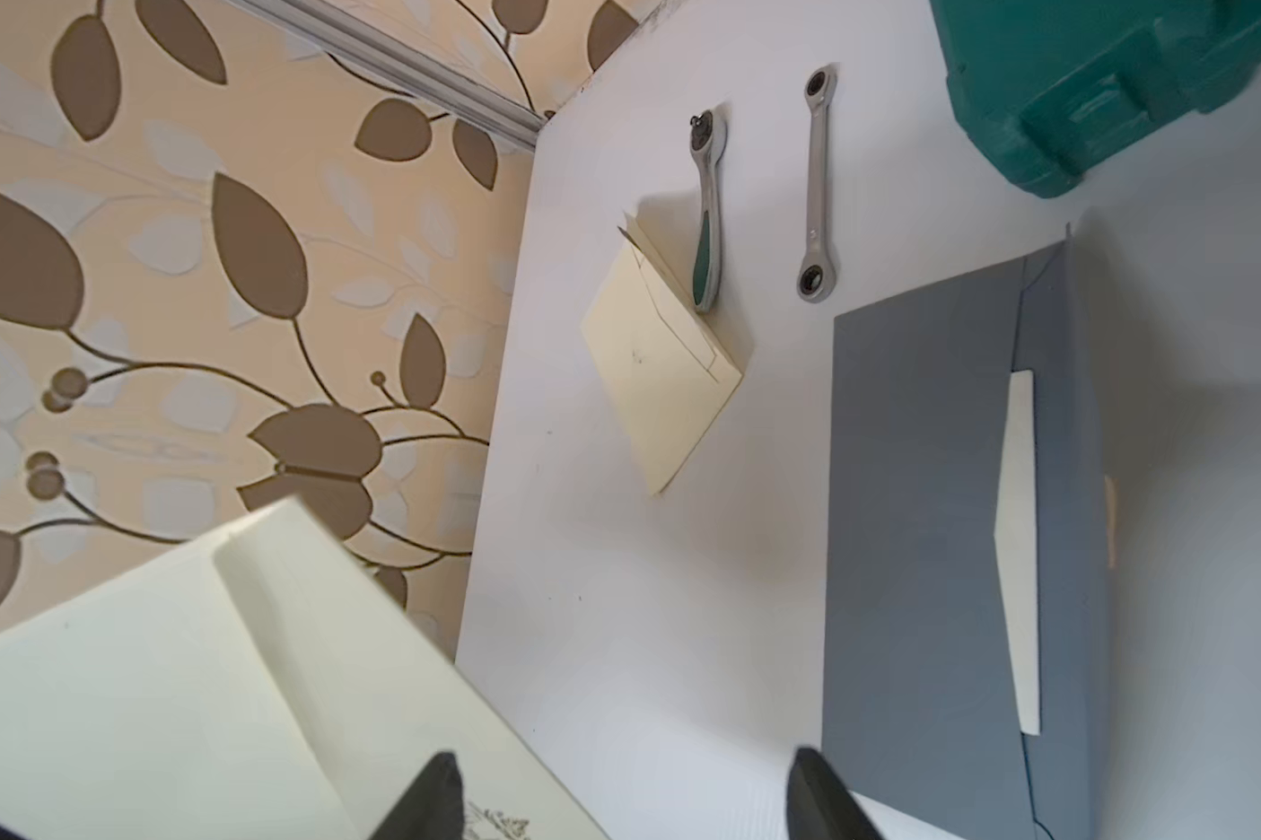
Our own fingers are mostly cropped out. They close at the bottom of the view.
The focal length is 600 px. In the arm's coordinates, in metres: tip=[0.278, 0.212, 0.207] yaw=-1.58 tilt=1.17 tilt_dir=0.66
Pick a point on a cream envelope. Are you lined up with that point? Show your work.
Cream envelope: pixel (670, 376)
Going straight down, the gripper lands at: (1116, 734)
Error right in the picture ≈ -0.221 m
Error up in the picture ≈ 0.210 m
Picture right, in the arm's axes = (cos(yaw), sin(yaw)) = (cos(-1.58), sin(-1.58)) = (-0.009, -1.000)
Picture up, in the arm's axes = (-sin(yaw), cos(yaw)) = (1.000, -0.009)
Move = error right × picture right + error up × picture up = -0.221 × (-0.009, -1.000) + 0.210 × (1.000, -0.009) = (0.212, 0.219) m
Goal = tip + move = (0.278, 0.212) + (0.212, 0.219) = (0.490, 0.431) m
Distance to move = √(0.212² + 0.219²) = 0.305 m
Lined up (within 0.02 m)? 0.305 ≥ 0.02, so no
